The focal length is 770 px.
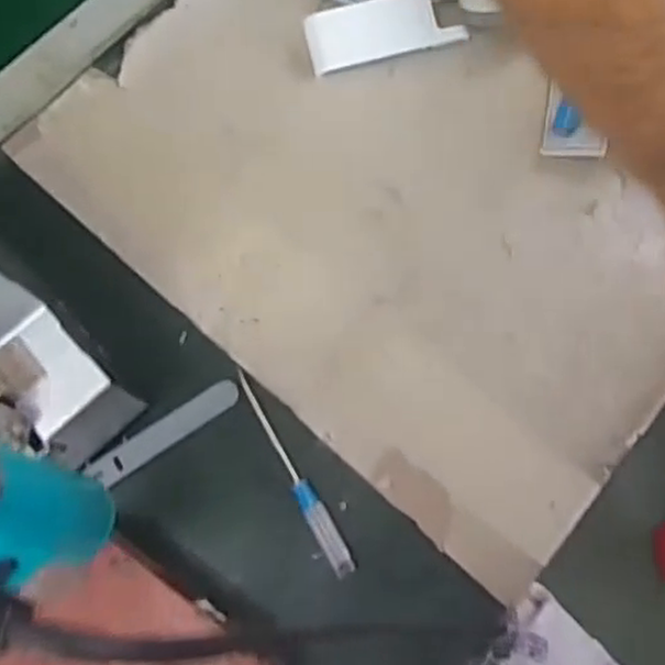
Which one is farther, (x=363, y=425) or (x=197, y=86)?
(x=197, y=86)

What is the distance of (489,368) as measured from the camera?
442mm

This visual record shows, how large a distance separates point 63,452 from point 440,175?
263 mm

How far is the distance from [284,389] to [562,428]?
159 millimetres

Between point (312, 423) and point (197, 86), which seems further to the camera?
point (197, 86)

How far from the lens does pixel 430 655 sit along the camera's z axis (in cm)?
41.0

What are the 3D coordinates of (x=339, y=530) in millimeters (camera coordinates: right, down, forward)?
(5, 102, 424)

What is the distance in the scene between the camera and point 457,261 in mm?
453

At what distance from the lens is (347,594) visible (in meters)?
0.414

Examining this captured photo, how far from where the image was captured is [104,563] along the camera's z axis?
387 millimetres

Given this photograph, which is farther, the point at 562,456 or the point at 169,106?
the point at 169,106

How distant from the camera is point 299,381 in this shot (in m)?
0.442

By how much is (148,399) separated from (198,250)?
0.306 feet

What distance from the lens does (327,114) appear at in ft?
1.587

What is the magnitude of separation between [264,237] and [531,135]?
180 mm

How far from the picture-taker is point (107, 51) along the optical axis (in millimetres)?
489

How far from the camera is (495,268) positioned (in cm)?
45.2

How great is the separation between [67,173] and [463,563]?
1.068ft

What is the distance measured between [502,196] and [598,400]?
134 millimetres

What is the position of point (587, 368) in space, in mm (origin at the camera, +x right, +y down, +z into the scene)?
(147, 19, 439)

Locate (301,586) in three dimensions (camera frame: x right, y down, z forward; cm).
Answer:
(-1.5, 12.8, 41.5)
